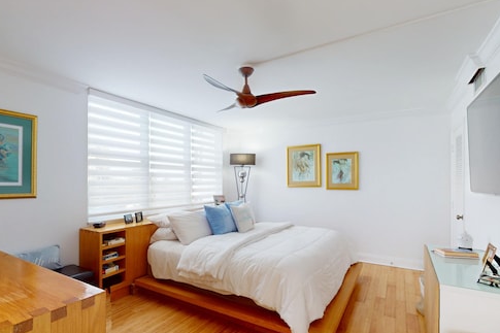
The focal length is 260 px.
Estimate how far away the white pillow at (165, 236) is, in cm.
325.4
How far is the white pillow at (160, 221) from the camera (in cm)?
335.1
